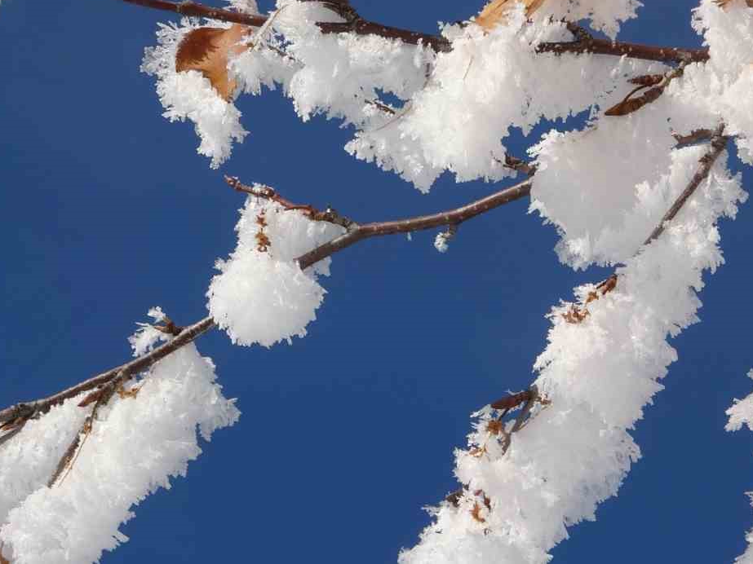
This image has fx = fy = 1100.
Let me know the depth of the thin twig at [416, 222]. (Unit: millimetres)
369 mm
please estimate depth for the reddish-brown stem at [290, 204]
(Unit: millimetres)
364 mm
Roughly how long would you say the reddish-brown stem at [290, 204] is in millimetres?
45 mm
